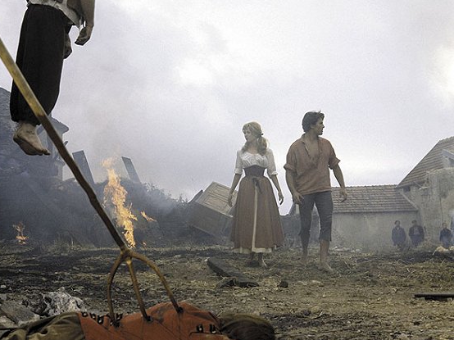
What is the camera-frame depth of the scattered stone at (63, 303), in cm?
409.4
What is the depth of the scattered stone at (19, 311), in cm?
369.7
